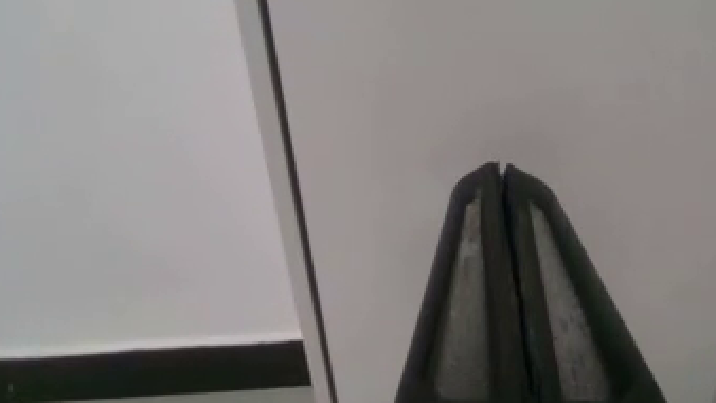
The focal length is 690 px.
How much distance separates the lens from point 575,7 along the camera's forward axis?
0.304 m

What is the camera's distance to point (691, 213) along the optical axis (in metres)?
0.371

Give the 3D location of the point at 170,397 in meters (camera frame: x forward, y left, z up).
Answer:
(0.889, 0.231, -0.244)

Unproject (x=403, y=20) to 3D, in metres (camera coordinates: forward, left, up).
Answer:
(0.307, -0.020, 0.080)

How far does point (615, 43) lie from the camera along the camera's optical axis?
0.313 m

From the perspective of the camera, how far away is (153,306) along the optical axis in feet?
2.709

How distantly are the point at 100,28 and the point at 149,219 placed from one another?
0.674 ft

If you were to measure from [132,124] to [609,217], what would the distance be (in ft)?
1.588

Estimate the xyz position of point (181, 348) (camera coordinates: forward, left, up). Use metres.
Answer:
(0.851, 0.208, -0.176)

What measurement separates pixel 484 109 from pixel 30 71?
19.46 inches

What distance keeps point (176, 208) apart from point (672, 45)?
555 mm

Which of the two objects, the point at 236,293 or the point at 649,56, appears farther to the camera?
the point at 236,293

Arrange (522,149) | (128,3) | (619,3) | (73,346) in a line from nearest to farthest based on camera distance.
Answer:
1. (619,3)
2. (522,149)
3. (128,3)
4. (73,346)

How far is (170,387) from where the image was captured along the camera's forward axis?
2.881 feet

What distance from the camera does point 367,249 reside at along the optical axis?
0.382 meters

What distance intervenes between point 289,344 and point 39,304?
283 mm

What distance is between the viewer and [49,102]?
0.686 metres

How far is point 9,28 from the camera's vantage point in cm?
64.7

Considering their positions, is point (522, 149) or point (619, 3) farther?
point (522, 149)

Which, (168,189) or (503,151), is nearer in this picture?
(503,151)

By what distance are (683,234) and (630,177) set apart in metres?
0.058

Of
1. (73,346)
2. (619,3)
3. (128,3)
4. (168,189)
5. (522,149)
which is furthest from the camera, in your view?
(73,346)

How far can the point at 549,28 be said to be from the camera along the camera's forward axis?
1.017 ft
